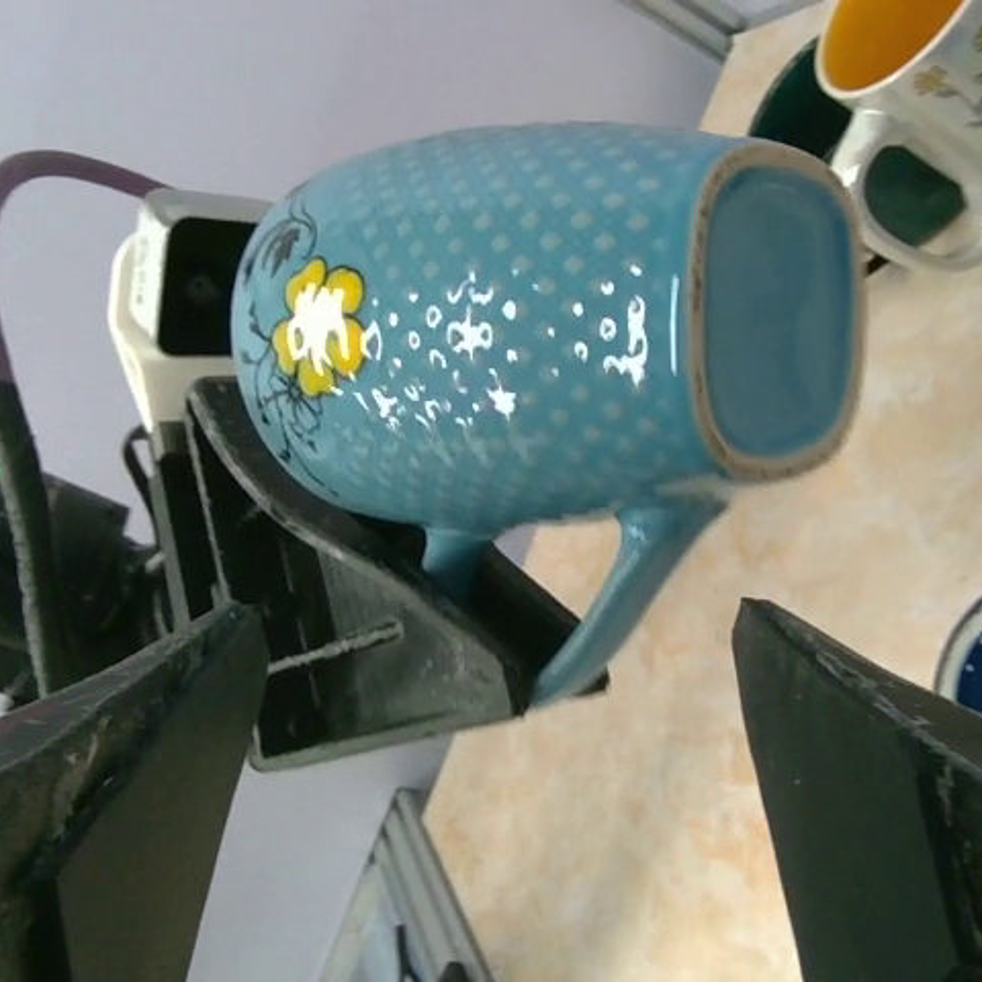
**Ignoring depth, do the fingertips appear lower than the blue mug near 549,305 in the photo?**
yes

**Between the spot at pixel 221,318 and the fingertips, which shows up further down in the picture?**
the fingertips

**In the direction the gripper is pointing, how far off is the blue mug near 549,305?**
24 mm

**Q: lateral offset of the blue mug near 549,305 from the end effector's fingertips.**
right: 8 mm

